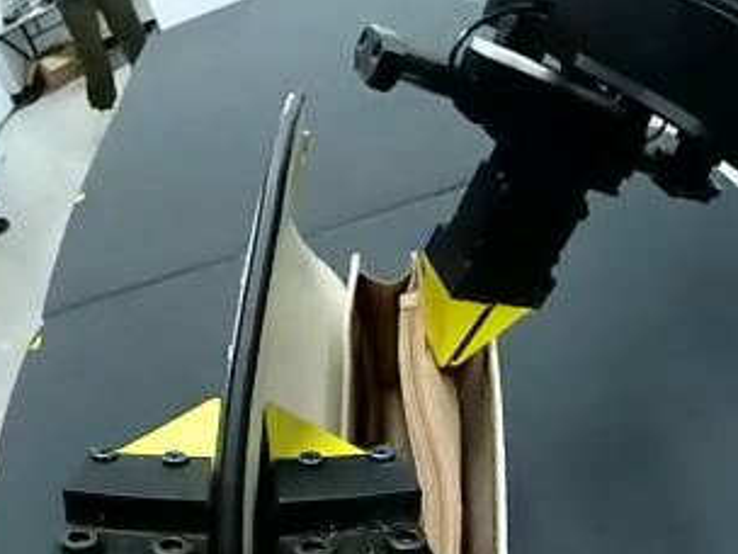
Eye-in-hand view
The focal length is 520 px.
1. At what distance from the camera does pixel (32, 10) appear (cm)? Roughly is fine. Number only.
382
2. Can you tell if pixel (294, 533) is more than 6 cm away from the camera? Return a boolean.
True
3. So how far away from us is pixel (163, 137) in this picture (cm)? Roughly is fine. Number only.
71
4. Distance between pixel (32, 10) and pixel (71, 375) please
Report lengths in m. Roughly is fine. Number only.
5.32
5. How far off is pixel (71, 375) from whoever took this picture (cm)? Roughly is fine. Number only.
40
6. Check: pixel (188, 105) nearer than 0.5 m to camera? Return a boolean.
False
